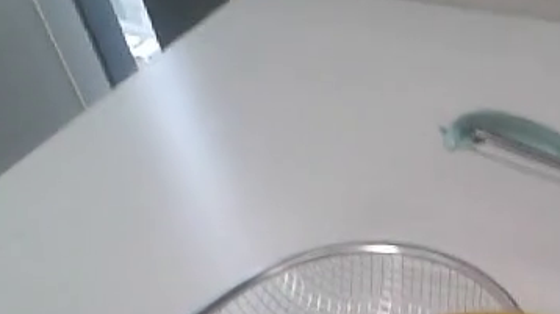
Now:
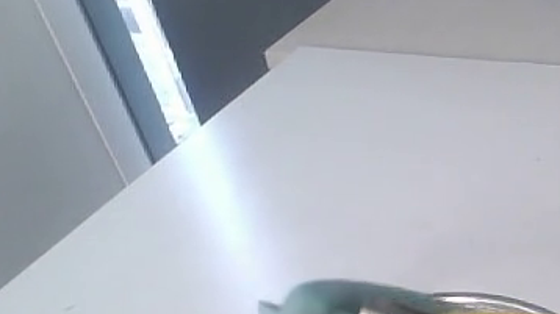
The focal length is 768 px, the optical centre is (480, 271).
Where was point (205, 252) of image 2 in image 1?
[157, 181]
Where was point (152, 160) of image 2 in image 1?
[110, 83]
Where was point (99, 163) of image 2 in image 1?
[55, 83]
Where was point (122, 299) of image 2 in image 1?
[74, 223]
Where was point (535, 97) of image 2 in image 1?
[490, 46]
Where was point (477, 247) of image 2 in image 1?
[420, 192]
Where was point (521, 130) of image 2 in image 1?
[473, 79]
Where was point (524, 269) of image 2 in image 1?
[462, 216]
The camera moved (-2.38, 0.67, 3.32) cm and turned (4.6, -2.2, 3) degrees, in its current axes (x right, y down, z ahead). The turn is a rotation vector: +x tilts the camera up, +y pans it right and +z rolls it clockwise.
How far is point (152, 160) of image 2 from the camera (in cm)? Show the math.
Match in image 1: (110, 83)
Lens distortion: small
With the camera's turn undone = (110, 83) rotated by (-4.6, 2.2, -3) degrees = (144, 168)
Parallax in x = 144 − 152 = -8 px, too small to triangulate
Depth ≈ 96.8 cm
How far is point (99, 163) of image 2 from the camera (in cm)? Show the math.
Match in image 1: (55, 83)
Lens distortion: too large to triangulate
Depth ≈ 92.9 cm
